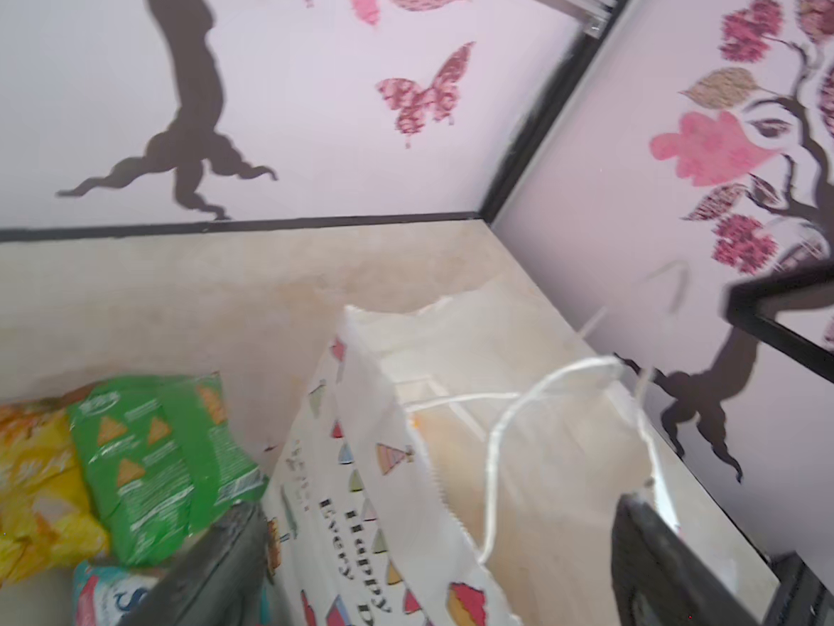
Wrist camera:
distance camera the white paper bag at column 400, row 619
Answer in a sentence.
=> The range from the camera to the white paper bag at column 400, row 619 is 23.4 cm.
Relative to where the hand is now, is the green packet at column 168, row 467 left or right? Answer in a sentence.
=> To reach the green packet at column 168, row 467, the hand has to go left.
What is the two-direction offset between the gripper axis and the white paper bag at column 400, row 619? Answer in a sentence.
=> The lateral and vertical move bringing the gripper in line with the white paper bag at column 400, row 619 is 1.5 cm left and 16.6 cm down.
